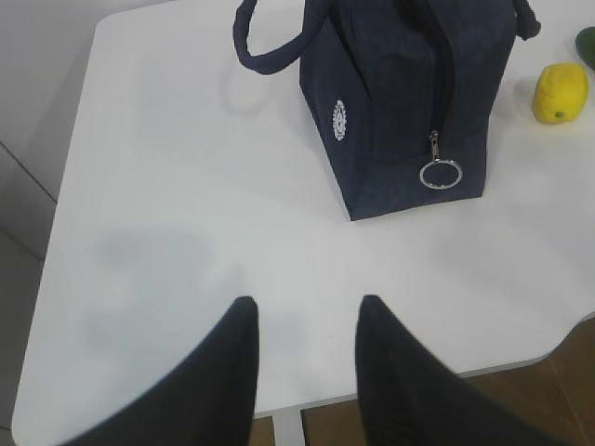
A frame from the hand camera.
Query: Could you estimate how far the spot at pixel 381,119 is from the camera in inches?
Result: 12.8 in
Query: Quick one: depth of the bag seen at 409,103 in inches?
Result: 12.4 in
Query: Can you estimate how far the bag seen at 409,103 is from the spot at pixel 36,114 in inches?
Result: 28.7 in
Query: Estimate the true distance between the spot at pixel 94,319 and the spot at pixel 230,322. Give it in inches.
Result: 14.5 in
